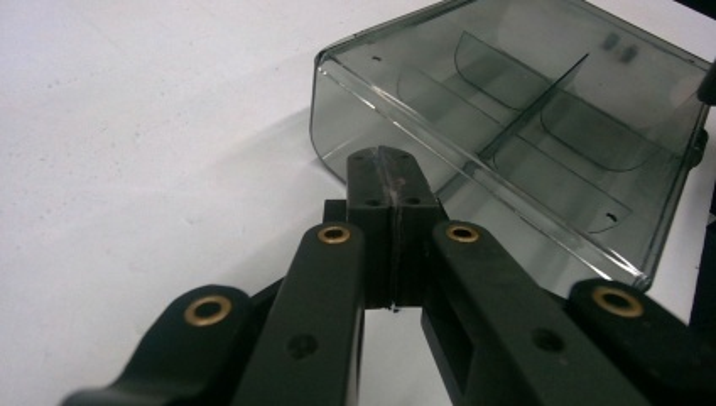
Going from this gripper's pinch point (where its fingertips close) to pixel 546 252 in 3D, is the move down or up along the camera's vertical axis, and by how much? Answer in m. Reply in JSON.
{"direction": "down", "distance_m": 0.019}

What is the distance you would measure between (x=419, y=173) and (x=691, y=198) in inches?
8.12

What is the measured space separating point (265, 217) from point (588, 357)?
0.379 ft

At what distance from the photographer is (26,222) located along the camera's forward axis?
121 millimetres

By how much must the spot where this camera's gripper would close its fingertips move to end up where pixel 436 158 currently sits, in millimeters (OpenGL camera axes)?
(20, 10, -10)

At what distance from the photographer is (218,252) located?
5.06 inches

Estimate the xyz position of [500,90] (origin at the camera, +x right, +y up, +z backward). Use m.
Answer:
(0.090, 0.071, -0.231)

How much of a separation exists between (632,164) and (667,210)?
108 mm

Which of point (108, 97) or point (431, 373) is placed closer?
point (431, 373)

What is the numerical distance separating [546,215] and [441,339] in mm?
51

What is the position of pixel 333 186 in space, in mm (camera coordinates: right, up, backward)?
(-11, 7, -157)

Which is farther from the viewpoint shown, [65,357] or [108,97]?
[108,97]

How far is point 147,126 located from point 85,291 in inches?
2.98

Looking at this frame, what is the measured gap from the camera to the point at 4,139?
13.9 cm

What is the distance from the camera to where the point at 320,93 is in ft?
0.446

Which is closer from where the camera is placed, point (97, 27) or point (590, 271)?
point (590, 271)

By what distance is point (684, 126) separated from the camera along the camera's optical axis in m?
0.169

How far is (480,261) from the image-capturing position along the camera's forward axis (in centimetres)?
6.6

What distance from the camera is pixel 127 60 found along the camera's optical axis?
180 mm

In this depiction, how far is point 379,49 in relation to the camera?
155 millimetres

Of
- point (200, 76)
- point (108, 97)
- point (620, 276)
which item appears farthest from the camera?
point (200, 76)

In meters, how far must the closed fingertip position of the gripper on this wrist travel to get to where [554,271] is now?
0.059

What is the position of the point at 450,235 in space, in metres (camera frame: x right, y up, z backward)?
(0.018, -0.007, -0.074)

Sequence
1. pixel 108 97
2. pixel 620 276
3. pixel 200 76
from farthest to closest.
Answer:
1. pixel 200 76
2. pixel 108 97
3. pixel 620 276

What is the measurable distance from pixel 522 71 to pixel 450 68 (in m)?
0.061

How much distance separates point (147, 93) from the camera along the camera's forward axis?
0.552ft

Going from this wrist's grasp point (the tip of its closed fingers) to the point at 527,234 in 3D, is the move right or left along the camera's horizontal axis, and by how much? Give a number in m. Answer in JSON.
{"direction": "right", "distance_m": 0.045}
